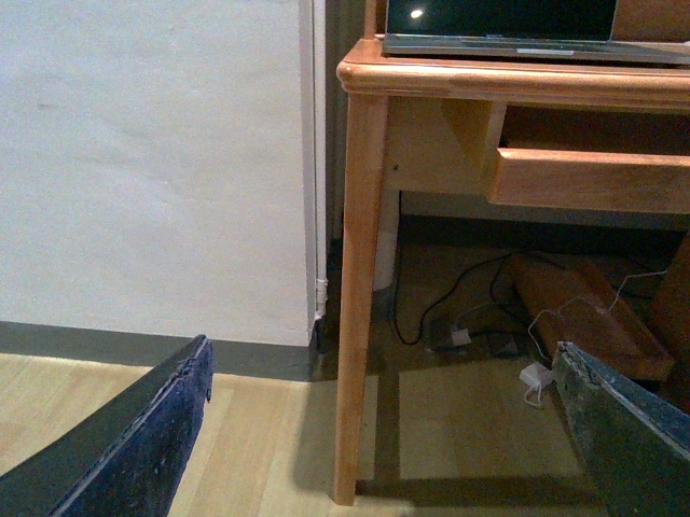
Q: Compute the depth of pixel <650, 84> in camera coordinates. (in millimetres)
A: About 342 millimetres
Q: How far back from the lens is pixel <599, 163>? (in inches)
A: About 14.0 inches
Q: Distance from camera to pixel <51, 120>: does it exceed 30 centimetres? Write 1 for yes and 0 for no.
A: 1
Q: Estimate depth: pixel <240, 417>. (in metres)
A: About 0.930 metres
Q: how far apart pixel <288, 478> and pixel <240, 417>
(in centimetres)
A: About 18.2 centimetres
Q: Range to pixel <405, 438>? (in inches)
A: About 35.3 inches
